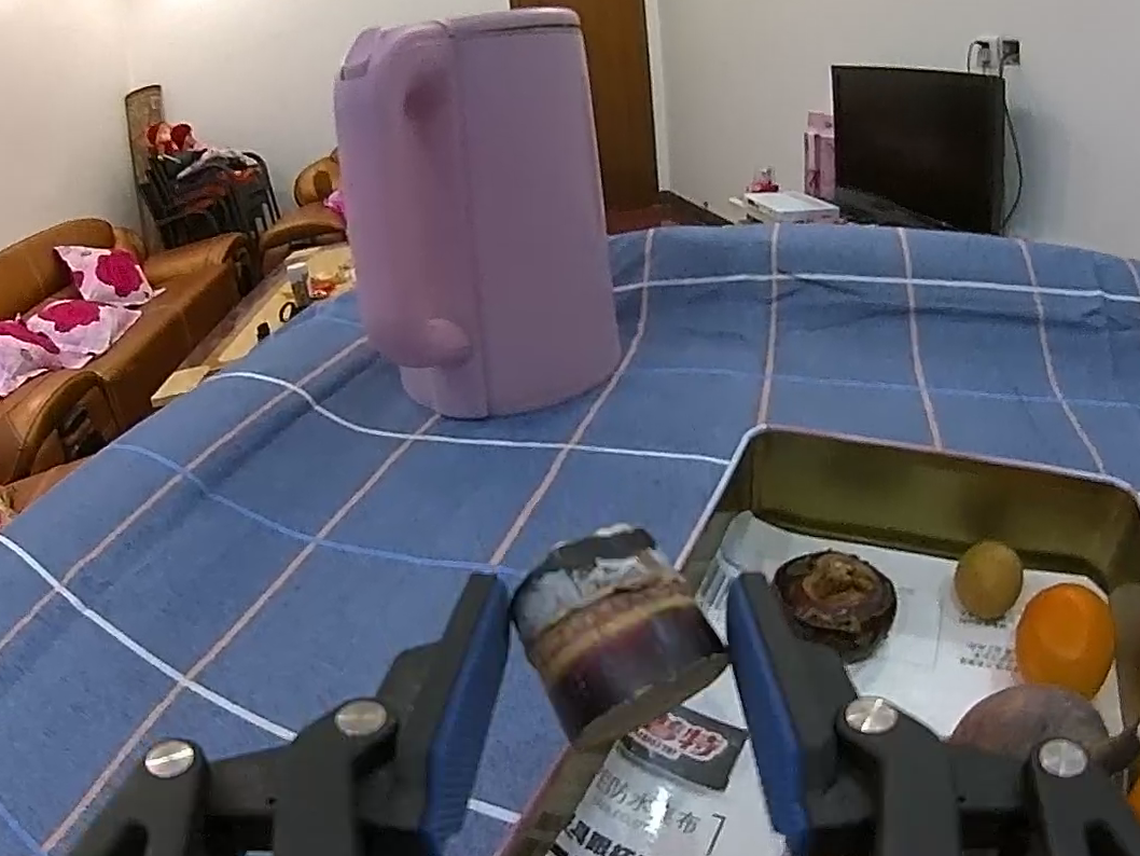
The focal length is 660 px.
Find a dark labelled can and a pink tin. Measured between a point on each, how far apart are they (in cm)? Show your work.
Dark labelled can: at (620, 642), depth ≈ 10.4 cm
Pink tin: at (935, 479), depth ≈ 21.7 cm
Difference across the image ≈ 11.6 cm
Depth difference = 21.7 - 10.4 = 11.3 cm
Distance = √(difference across the image² + depth difference²) = √(11.6² + 11.3²) = 16.2 cm
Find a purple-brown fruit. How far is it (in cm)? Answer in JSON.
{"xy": [1028, 722], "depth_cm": 11.8}
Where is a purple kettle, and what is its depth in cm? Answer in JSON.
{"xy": [477, 215], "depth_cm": 31.0}
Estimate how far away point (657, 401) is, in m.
0.357
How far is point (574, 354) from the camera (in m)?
0.371
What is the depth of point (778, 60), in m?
2.532
